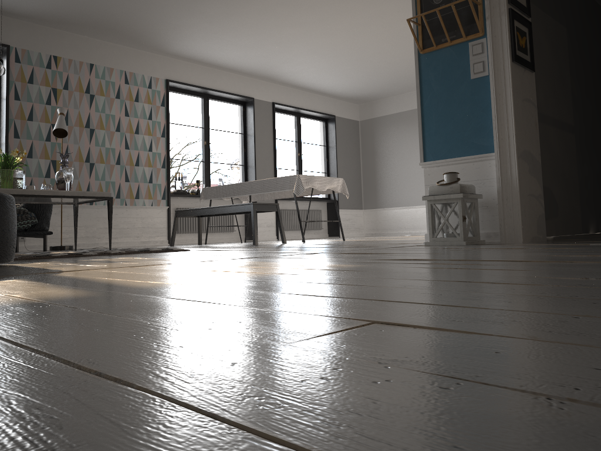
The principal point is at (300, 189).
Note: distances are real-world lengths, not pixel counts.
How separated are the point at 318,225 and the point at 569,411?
416 inches

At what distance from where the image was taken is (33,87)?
6.82 meters

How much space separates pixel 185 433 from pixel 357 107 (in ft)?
38.8

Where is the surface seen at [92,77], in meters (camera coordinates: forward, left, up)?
(7.41, 2.97, 1.61)

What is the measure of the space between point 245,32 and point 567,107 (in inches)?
170

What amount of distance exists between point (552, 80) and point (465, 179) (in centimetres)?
244

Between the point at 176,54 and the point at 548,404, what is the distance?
27.9ft

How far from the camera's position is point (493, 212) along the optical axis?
11.3 ft

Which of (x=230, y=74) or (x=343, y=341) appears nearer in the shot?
(x=343, y=341)

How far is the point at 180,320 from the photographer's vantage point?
0.67 m

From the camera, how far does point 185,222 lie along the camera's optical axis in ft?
28.1

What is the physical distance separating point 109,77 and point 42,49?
95 cm

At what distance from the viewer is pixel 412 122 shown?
10.9 meters

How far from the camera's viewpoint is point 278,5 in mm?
6588

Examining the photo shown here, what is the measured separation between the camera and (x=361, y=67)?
9171mm

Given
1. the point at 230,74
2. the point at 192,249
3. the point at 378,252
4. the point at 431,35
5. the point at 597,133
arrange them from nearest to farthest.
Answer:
1. the point at 378,252
2. the point at 431,35
3. the point at 192,249
4. the point at 597,133
5. the point at 230,74

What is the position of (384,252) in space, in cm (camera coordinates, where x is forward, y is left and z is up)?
(254, -41, -31)

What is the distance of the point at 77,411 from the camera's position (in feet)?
1.06

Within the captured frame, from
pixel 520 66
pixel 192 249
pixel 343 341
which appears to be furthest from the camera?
pixel 192 249

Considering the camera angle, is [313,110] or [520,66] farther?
[313,110]

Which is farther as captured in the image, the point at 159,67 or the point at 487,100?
the point at 159,67

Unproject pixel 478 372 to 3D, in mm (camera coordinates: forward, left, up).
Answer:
(386, -132, -135)

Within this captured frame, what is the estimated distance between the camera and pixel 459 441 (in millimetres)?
259
